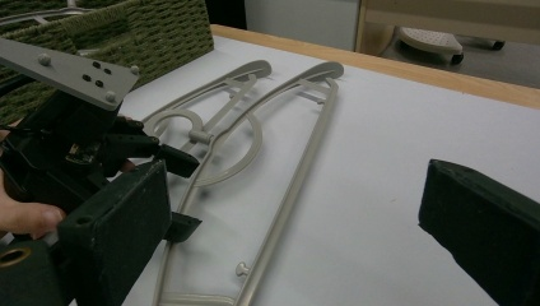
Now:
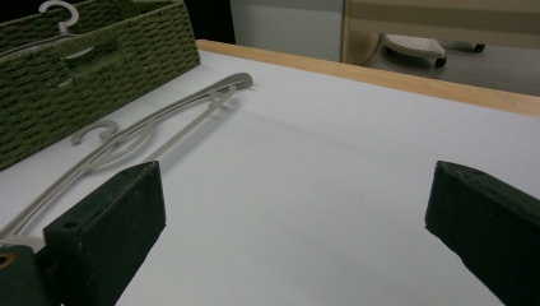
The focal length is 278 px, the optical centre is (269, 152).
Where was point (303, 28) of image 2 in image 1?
[317, 18]
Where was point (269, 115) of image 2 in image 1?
[288, 106]
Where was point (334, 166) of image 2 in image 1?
[361, 165]
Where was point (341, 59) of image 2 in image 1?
[355, 51]
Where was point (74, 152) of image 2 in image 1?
hidden
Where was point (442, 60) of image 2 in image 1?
[459, 57]
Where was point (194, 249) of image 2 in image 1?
[208, 250]
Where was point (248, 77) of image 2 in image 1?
[267, 65]
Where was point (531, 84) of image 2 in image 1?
out of view
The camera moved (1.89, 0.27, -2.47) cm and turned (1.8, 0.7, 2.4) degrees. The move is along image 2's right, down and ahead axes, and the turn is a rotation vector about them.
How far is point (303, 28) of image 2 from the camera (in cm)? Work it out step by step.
In image 1: (317, 18)
Lens distortion: small
Corrected for the turn = (317, 18) rotated by (-1.8, -0.7, -2.4) degrees = (307, 27)
Disparity in x = 307 - 303 = 4 px, too small to triangulate
Depth ≈ 152.0 cm
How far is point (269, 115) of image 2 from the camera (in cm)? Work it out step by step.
In image 1: (288, 106)
Lens distortion: small
Corrected for the turn = (288, 106) rotated by (-1.8, -0.7, -2.4) degrees = (283, 114)
Disparity in x = 283 - 269 = 14 px
Pixels from centre = 283 - 269 = 14 px
Depth = (focal length × move right - pixels from centre × move ahead) / disparity = (278 × 1.89 - 14 × (-2.47)) / 14 = (525.42 - (-34.58)) / 14 = 560 / 14 = 40.0 cm
